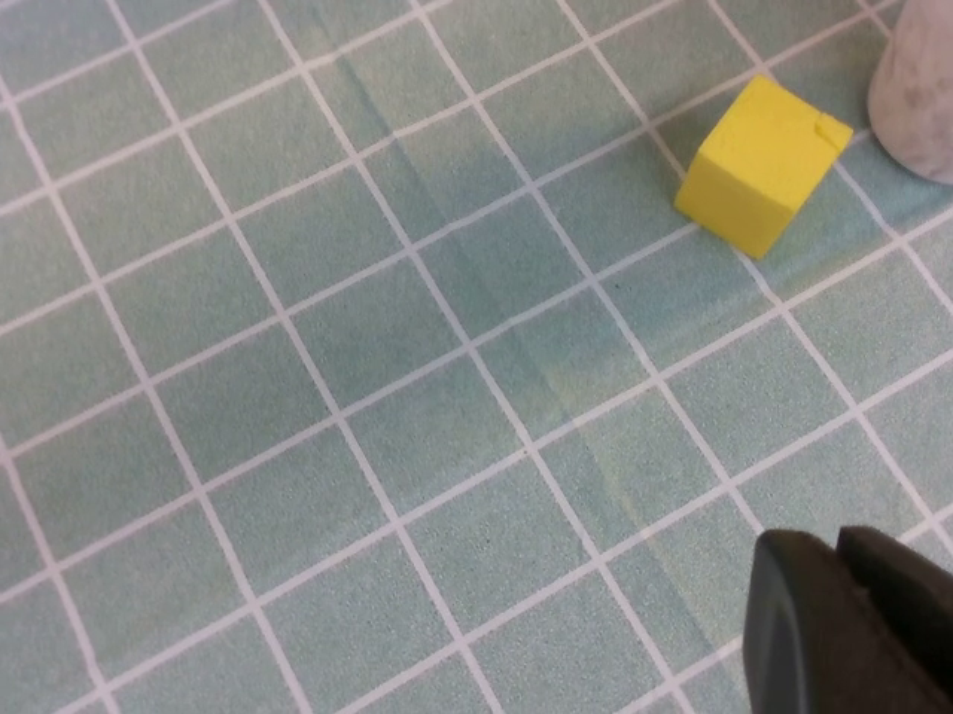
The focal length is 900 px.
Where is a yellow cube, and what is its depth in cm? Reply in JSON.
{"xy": [772, 148], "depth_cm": 27.8}
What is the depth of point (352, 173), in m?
0.316
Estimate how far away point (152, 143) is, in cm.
32.0
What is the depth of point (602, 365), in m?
0.294
